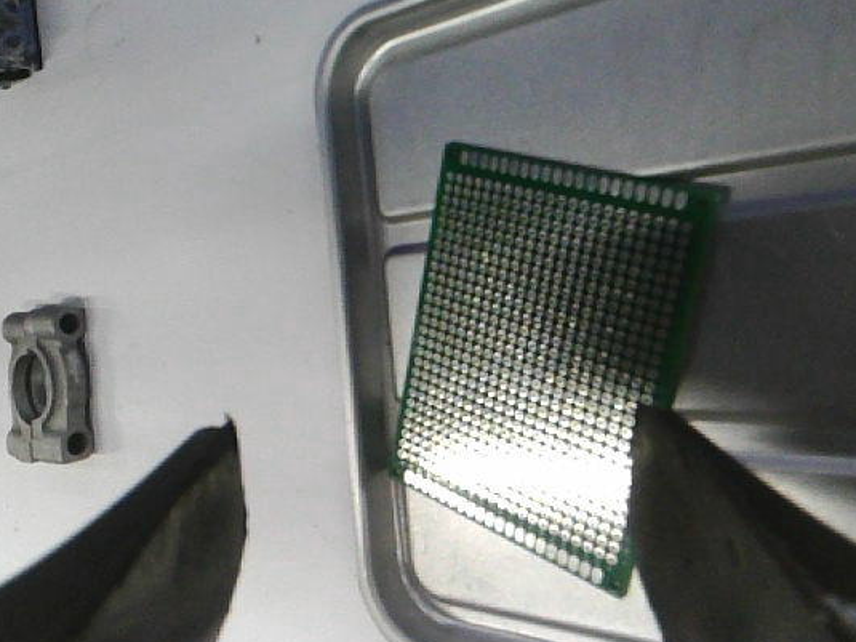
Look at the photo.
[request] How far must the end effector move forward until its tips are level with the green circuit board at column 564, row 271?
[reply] 4.9 centimeters
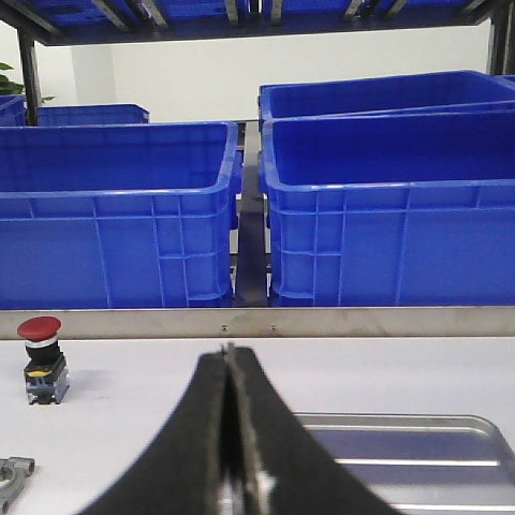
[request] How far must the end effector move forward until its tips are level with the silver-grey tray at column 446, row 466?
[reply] 21.5 centimeters
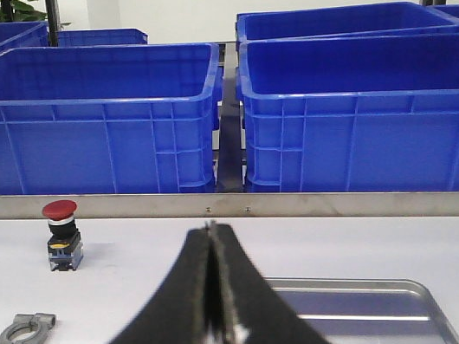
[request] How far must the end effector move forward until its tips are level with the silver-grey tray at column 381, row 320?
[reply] 21.7 centimeters
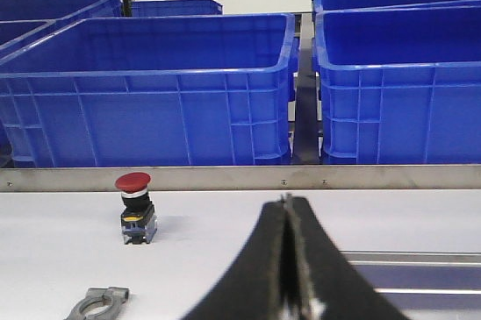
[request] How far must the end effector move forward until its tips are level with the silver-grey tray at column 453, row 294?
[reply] 21.6 centimeters
